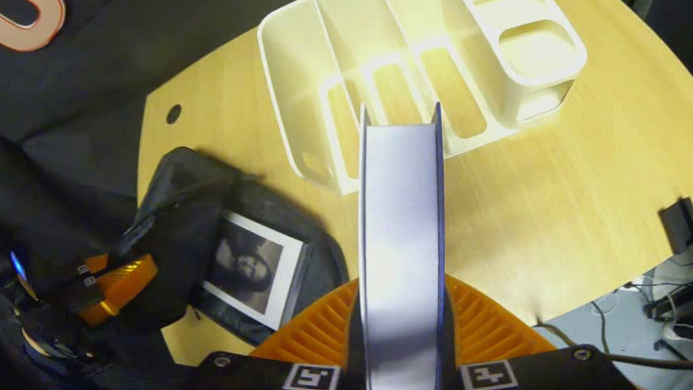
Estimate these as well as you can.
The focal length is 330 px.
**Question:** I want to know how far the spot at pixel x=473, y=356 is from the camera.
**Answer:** 83 mm

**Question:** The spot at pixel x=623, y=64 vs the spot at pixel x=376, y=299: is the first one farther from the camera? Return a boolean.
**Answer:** true

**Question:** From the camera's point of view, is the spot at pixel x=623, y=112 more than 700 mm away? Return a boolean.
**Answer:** false

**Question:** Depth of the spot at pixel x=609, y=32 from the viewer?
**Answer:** 310 mm

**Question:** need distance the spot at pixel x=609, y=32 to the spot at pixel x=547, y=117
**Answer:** 233 mm

